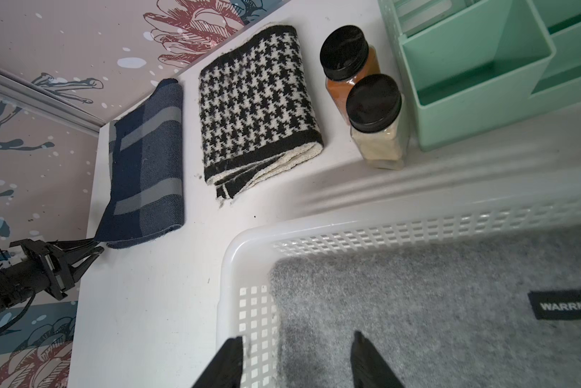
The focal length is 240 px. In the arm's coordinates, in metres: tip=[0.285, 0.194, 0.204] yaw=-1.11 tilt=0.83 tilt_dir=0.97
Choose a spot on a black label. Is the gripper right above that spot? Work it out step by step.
Black label: at (575, 304)
Spot straight below the gripper: (368, 308)
Error right in the image ~ 0.134 m
Error up in the image ~ 0.011 m
Image right, in the arm's axes = (cos(yaw), sin(yaw)) = (cos(-1.11), sin(-1.11)) = (0.445, -0.896)
Image up, in the arm's axes = (-sin(yaw), cos(yaw)) = (0.896, 0.445)
Move = error right * image right + error up * image up = 0.134 * (0.445, -0.896) + 0.011 * (0.896, 0.445) = (0.069, -0.115) m
Target = tip + move = (0.285, 0.194) + (0.069, -0.115) = (0.354, 0.079) m
Length of the move = sqrt(0.069**2 + (-0.115)**2) = 0.134 m
Lined up (within 0.02 m)? 0.134 >= 0.02, so no
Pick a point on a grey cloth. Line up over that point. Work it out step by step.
Grey cloth: at (489, 367)
Spot straight below the gripper: (368, 308)
Error right in the image ~ 0.083 m
Error up in the image ~ -0.032 m
Image right, in the arm's axes = (cos(yaw), sin(yaw)) = (cos(-1.11), sin(-1.11)) = (0.445, -0.896)
Image up, in the arm's axes = (-sin(yaw), cos(yaw)) = (0.896, 0.445)
Move = error right * image right + error up * image up = 0.083 * (0.445, -0.896) + (-0.032) * (0.896, 0.445) = (0.008, -0.089) m
Target = tip + move = (0.285, 0.194) + (0.008, -0.089) = (0.293, 0.105) m
Length of the move = sqrt(0.008**2 + (-0.089)**2) = 0.089 m
Lined up before moving (within 0.02 m)? 0.089 >= 0.02, so no
